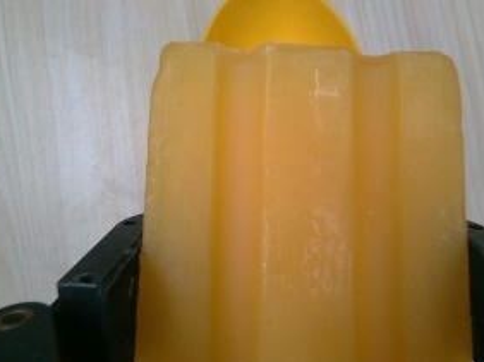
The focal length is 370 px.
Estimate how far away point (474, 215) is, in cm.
21.1
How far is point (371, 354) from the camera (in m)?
0.074
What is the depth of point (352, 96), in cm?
7.9
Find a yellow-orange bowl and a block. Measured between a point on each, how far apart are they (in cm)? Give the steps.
Yellow-orange bowl: at (280, 28), depth: about 16.7 cm
Block: at (306, 232), depth: about 7.4 cm
Offset across the image: about 8.5 cm
Depth offset = 16.7 - 7.4 = 9.3 cm
Distance = sqrt(offset across the image^2 + depth offset^2) = sqrt(8.5^2 + 9.3^2) = 12.6 cm
